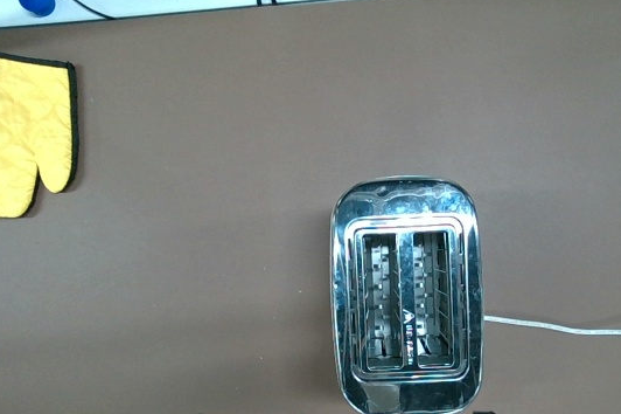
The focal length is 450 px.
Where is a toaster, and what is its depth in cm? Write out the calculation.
Pixel: (404, 296)
Endpoints: (331, 301), (480, 294)
Size in pixels = sqrt((480 - 331)^2 + (301 - 294)^2) = 149 px
Actual size ≈ 15.3 cm
Distance from the camera = focal length * actual size / size in pixels = 450 * 15.3 / 149 = 46.2 cm
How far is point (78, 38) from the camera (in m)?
0.633
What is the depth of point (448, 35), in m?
0.628
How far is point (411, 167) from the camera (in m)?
0.632
